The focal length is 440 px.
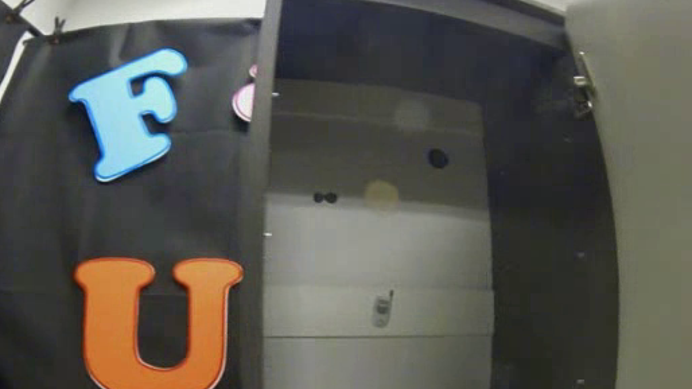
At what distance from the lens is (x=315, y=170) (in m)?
0.59

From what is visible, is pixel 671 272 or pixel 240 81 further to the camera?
pixel 240 81

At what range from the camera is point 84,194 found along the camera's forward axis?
70.0cm

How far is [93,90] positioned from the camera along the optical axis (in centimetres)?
79.1

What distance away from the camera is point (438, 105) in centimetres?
67.6

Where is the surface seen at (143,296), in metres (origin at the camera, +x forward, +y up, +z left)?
(0.636, -0.175, 0.336)

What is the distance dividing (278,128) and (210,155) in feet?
0.78

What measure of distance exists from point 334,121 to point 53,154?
55.6cm

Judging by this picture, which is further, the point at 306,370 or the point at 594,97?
the point at 306,370

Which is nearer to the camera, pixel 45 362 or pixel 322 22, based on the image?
pixel 322 22

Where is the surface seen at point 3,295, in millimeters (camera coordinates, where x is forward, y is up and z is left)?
(576, -152, 614)

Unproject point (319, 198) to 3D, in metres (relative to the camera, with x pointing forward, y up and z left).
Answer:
(0.576, -0.005, 0.035)

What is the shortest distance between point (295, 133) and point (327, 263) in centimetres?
21.3

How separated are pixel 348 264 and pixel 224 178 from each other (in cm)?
33.8

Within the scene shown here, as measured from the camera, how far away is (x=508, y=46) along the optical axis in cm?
46.5

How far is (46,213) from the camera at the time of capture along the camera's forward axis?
66.5 cm

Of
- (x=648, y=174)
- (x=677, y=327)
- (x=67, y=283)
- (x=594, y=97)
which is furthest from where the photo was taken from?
(x=67, y=283)

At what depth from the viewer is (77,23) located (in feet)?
2.99

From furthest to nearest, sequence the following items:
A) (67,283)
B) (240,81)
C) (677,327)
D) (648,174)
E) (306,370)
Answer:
(240,81) > (67,283) > (306,370) > (648,174) > (677,327)

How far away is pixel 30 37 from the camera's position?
0.79m

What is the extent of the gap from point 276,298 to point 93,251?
38.4 cm

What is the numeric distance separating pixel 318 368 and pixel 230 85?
2.188 feet

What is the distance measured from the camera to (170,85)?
0.84 meters
